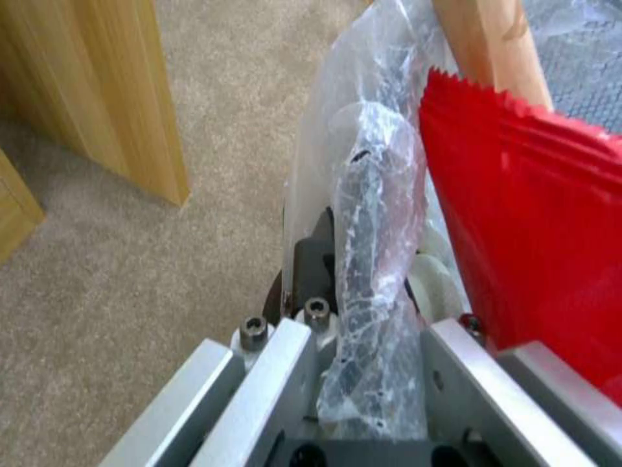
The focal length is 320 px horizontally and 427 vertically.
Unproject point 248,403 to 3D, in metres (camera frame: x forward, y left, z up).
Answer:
(0.067, 0.013, -0.027)

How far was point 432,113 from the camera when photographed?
10.9 cm

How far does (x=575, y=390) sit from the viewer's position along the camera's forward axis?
6.8 centimetres

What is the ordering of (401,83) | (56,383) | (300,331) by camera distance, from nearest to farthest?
(300,331), (401,83), (56,383)

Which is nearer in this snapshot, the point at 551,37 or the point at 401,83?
the point at 401,83

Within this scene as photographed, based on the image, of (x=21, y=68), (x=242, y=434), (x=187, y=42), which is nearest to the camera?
(x=242, y=434)

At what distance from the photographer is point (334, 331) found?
3.67 inches

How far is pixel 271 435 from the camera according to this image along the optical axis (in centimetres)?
6.7

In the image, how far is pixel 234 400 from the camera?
68 millimetres

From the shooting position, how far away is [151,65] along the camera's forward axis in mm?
343

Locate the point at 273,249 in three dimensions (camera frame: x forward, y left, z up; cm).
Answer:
(46.4, 5.2, -1.7)

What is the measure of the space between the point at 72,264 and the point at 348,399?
45.3 cm

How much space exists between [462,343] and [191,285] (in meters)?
0.393

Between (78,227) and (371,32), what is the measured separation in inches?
18.52

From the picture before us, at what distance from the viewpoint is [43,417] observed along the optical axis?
0.334 m

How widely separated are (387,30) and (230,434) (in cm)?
10.4

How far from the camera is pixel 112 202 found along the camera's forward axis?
462mm

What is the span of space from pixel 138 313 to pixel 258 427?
39.2 cm

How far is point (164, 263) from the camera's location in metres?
0.430

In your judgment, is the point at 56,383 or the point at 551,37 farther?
the point at 56,383

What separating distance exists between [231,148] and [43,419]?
0.359m

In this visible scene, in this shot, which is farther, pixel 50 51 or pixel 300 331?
pixel 50 51

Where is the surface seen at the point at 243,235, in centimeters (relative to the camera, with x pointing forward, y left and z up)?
(46.7, 9.5, -0.2)
